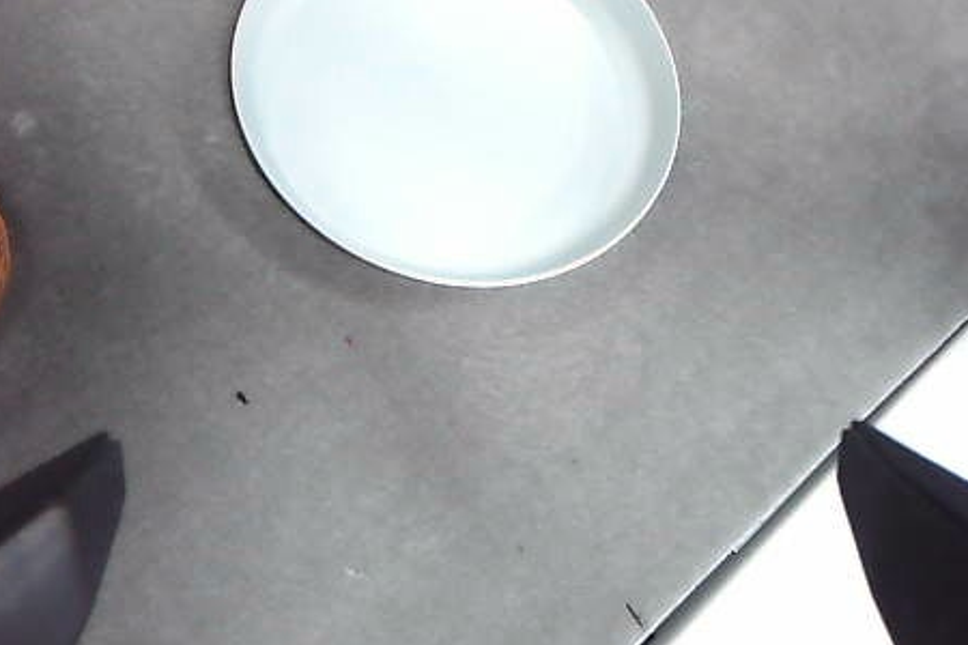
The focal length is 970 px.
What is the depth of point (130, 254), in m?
0.367
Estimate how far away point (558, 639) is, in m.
0.343
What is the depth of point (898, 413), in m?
0.404
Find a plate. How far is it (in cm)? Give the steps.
Location: (457, 84)
Opposite edges: (233, 90), (678, 90)
Size in pixels = 678 - 233 = 445 px
Actual size: about 18.9 cm
Depth = focal length * actual size / size in pixels = 970 * 18.9 / 445 = 41.2 cm
